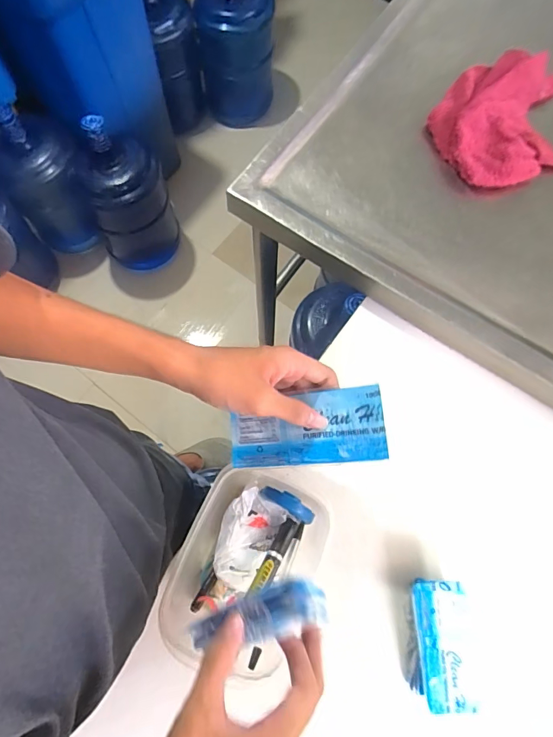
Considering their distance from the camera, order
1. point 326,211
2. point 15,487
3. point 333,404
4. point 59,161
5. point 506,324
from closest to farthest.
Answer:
point 15,487, point 333,404, point 506,324, point 326,211, point 59,161

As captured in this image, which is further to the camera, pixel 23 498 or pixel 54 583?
pixel 54 583

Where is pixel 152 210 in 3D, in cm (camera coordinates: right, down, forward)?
(-34.6, -43.6, 115.6)

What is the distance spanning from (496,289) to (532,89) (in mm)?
270

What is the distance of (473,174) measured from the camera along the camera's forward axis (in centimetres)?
51.2

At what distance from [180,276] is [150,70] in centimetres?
57.6

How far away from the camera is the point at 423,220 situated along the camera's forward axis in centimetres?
51.8

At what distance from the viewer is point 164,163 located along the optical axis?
127.3 cm

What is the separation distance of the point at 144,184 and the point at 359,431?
1049 mm

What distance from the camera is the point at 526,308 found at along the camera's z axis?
48.6cm

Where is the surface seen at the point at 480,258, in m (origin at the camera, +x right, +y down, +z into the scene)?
(0.227, -0.123, 0.495)

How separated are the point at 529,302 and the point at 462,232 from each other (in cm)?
10.8

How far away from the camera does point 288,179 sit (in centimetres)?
52.4

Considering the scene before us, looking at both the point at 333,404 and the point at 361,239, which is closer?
the point at 333,404

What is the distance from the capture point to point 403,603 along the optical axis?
42.2 cm

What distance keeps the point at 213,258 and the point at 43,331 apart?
46.07 inches

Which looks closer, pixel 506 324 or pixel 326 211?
pixel 506 324

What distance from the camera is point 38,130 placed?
1.185 metres

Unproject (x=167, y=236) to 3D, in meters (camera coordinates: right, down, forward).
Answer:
(-0.360, -0.433, 1.379)

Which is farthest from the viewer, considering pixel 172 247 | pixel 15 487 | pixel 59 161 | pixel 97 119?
pixel 172 247

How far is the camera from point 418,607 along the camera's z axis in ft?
1.309

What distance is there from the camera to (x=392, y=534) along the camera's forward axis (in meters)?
0.438

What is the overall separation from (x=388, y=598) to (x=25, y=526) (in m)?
0.358
